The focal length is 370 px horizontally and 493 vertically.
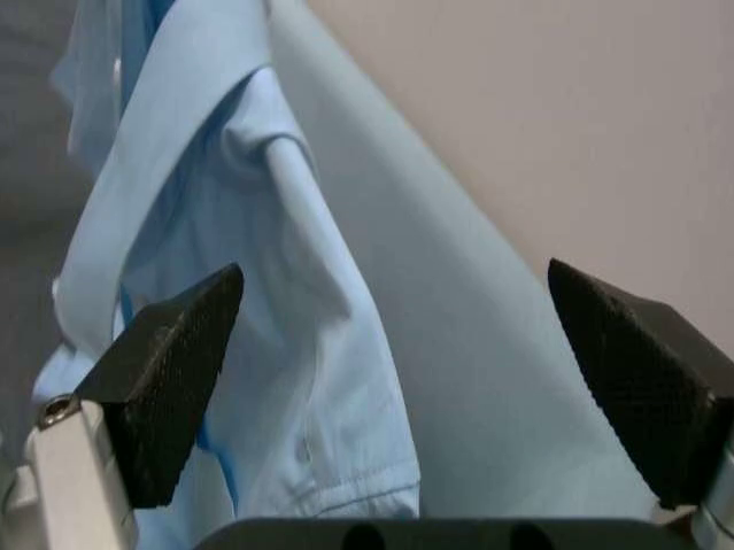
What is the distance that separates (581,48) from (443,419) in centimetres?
52.9

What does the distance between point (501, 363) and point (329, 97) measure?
526 mm

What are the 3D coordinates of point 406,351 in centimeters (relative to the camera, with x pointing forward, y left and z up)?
(74.7, -7.8, -11.5)

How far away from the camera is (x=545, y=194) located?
666 millimetres

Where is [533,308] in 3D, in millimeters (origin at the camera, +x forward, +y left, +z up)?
(615, -275, -41)

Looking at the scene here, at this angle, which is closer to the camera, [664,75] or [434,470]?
[664,75]

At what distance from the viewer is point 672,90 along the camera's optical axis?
0.534 metres

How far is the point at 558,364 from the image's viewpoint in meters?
0.580

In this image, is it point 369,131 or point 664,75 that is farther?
point 369,131

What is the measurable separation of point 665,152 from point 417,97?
0.442 metres

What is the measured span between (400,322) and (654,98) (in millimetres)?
488

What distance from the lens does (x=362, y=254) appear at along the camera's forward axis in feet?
2.568

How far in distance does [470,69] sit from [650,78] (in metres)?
0.287

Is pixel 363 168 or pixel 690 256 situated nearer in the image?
pixel 690 256

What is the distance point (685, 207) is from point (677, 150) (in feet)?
0.207

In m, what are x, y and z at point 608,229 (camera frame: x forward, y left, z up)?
(0.612, -0.398, 0.057)

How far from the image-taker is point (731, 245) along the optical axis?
519 mm

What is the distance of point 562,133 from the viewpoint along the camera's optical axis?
0.633 meters

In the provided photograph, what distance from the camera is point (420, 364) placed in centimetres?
72.8

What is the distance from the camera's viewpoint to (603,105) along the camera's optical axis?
0.589 m

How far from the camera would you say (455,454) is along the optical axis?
0.700 meters
